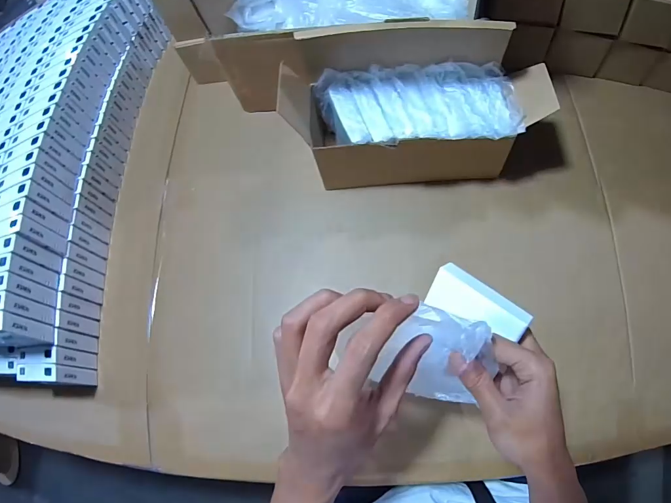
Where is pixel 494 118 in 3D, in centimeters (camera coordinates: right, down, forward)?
(16.3, -14.4, 38.7)

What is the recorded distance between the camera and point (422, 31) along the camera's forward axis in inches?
13.57

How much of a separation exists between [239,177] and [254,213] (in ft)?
0.204

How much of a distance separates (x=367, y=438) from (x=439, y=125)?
307 millimetres

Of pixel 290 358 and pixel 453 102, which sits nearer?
pixel 290 358

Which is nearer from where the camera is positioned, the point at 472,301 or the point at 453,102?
the point at 472,301

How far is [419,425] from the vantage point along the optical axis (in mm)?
383

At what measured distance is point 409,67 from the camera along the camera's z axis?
40.5cm

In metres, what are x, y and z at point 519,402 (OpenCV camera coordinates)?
(0.133, 0.109, 0.259)

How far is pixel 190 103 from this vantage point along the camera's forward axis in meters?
0.590

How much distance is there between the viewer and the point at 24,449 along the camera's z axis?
1195 mm

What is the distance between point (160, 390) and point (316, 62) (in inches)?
16.52

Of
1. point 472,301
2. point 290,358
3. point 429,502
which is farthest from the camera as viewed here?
point 429,502

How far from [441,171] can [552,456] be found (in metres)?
0.339

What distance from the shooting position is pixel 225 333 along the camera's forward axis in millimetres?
455

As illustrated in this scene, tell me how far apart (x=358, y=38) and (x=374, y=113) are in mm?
84

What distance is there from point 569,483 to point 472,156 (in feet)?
1.222

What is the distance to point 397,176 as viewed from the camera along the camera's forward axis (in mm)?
475

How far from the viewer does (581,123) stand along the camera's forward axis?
48.3 centimetres

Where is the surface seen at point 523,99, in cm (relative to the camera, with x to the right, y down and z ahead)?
(19.5, -16.8, 37.7)

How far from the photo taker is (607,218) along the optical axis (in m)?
0.435

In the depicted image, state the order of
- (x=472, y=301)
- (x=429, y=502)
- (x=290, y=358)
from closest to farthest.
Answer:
(x=290, y=358) → (x=472, y=301) → (x=429, y=502)
